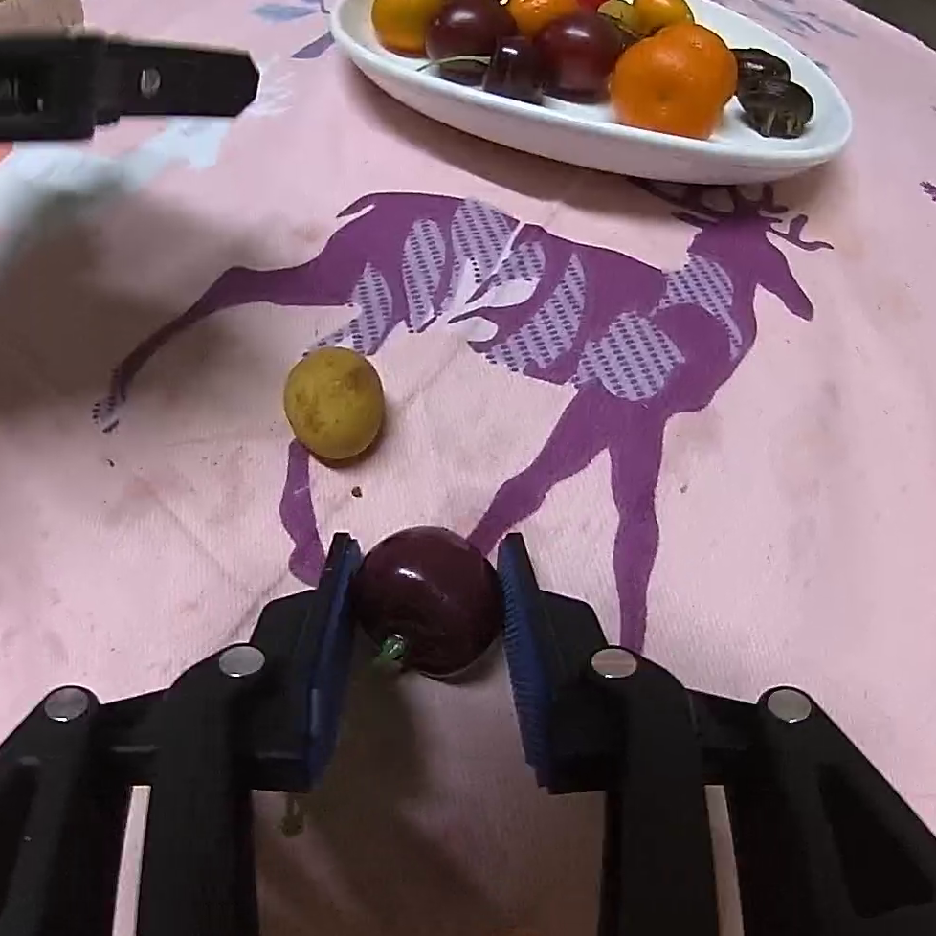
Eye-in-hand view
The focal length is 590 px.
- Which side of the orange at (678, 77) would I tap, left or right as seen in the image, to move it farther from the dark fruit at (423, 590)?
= left
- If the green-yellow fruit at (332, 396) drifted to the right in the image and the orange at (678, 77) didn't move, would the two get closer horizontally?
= yes
